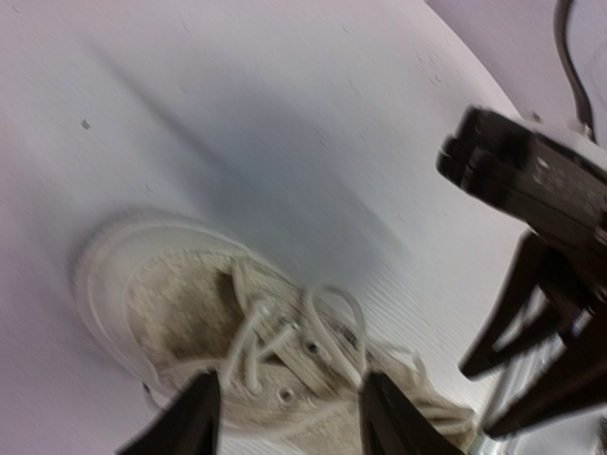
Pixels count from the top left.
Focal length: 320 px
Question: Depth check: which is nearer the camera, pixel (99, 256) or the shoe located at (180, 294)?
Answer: Pixel (99, 256)

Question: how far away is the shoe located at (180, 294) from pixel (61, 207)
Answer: Approx. 0.101 m

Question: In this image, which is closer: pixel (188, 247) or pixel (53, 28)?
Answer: Pixel (188, 247)

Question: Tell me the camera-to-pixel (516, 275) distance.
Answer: Approx. 0.127 m

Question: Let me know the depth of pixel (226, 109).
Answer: Approx. 0.223 m

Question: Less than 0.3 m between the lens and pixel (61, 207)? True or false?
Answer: True

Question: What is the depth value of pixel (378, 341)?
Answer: Approx. 0.228 m

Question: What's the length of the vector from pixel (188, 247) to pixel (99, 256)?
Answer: Approx. 0.043 m

